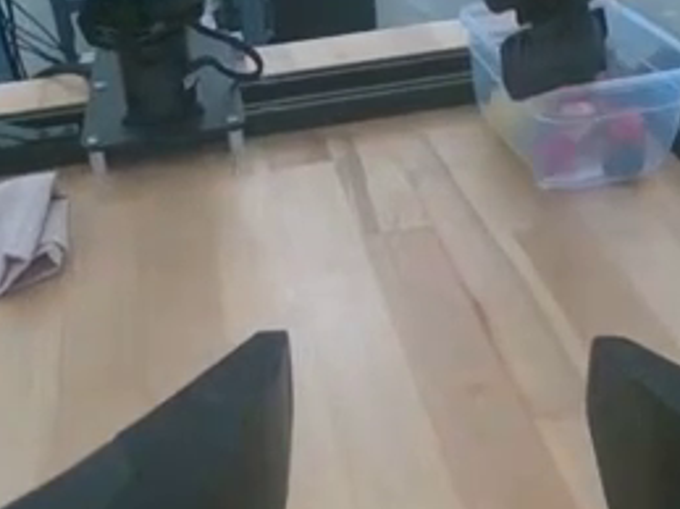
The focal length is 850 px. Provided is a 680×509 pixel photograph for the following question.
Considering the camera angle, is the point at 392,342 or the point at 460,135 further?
the point at 460,135

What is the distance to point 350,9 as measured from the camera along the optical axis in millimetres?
2573

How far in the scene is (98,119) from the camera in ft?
2.21

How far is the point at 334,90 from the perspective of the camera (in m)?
0.71

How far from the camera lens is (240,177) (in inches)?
24.80

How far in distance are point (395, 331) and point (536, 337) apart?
7.7 cm

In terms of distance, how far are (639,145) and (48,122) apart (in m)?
0.46

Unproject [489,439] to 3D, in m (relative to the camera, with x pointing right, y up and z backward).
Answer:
(0.071, -0.087, -0.404)

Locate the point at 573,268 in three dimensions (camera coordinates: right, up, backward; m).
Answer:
(0.139, -0.008, -0.506)

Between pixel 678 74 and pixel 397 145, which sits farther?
pixel 397 145

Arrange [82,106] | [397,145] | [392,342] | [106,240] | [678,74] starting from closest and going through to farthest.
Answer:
[392,342] < [678,74] < [106,240] < [397,145] < [82,106]

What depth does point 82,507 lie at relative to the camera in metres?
0.06

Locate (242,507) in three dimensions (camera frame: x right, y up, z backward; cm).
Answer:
(-0.9, -2.4, -8.3)

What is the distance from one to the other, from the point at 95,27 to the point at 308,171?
0.633 ft

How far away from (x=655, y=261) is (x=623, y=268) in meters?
0.02

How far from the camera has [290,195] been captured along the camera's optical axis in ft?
1.98

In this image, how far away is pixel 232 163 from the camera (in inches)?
25.42

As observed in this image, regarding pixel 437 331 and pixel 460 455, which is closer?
pixel 460 455

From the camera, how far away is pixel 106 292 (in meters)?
0.53

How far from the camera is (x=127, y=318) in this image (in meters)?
0.51

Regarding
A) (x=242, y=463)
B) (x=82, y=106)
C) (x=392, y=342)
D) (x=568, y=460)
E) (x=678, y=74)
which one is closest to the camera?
(x=242, y=463)

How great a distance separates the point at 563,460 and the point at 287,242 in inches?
9.38

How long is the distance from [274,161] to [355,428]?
0.922ft
